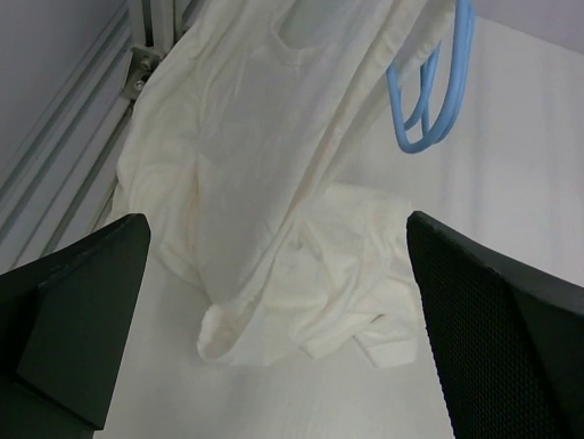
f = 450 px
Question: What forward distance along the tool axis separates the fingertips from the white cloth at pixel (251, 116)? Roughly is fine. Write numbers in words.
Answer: sixteen centimetres

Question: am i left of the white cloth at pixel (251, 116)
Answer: no

